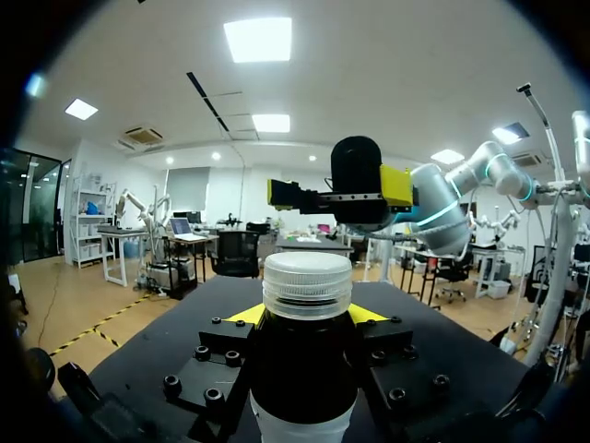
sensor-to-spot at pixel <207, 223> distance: 15 ft.
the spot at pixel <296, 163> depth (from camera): 14 ft.
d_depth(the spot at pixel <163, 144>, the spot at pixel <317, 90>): 4 ft.
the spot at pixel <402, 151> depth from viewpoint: 11 ft.
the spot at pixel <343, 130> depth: 9 ft.
